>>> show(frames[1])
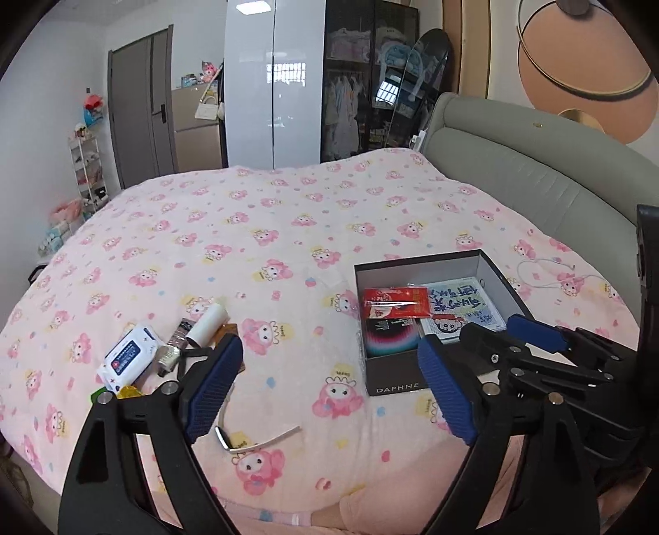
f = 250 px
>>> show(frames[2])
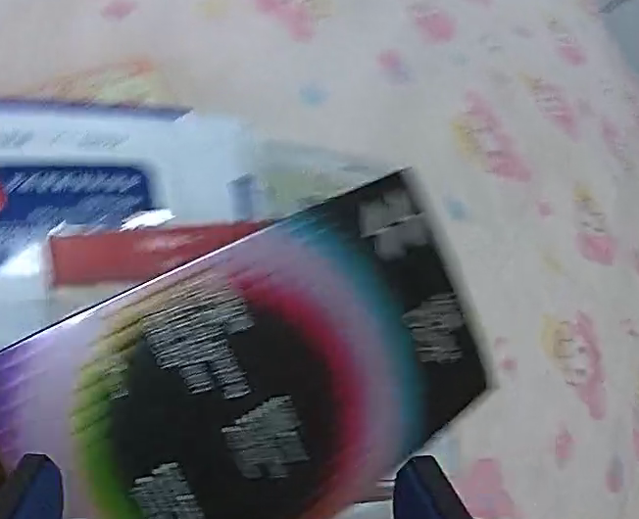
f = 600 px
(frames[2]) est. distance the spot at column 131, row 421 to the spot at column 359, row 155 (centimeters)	23.8
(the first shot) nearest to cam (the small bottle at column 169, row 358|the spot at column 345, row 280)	small bottle at column 169, row 358
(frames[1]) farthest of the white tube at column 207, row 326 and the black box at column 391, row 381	white tube
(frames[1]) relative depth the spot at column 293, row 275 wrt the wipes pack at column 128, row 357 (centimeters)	25.7
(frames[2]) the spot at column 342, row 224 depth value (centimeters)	21.4
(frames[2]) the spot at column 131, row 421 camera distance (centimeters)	16.0
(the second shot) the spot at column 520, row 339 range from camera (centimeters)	38.8
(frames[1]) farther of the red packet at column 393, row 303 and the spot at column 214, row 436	red packet at column 393, row 303
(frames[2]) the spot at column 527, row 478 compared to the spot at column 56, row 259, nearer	spot at column 56, row 259
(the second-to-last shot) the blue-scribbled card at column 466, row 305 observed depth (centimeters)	44.6
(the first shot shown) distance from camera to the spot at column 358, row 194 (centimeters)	100.8
